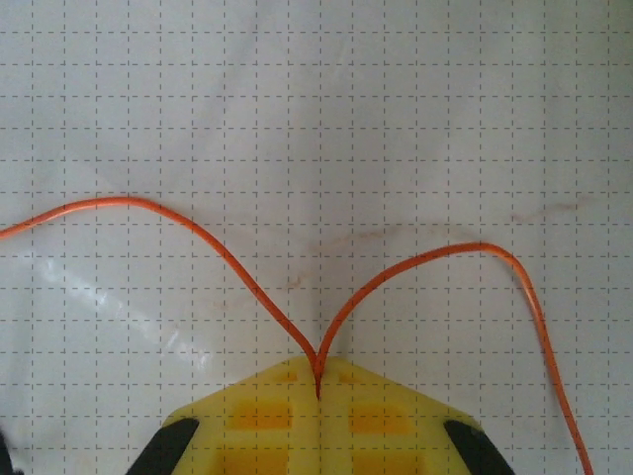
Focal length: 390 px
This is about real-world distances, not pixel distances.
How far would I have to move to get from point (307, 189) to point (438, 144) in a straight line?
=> 3.0 cm
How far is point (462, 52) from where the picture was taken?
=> 7.9 cm
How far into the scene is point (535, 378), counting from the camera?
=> 9.6 cm
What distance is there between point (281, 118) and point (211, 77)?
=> 1.7 cm
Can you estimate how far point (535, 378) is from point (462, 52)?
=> 7.9 cm
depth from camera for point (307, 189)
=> 8.6 cm
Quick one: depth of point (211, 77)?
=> 8.1 cm
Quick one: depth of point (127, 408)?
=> 10.0 cm
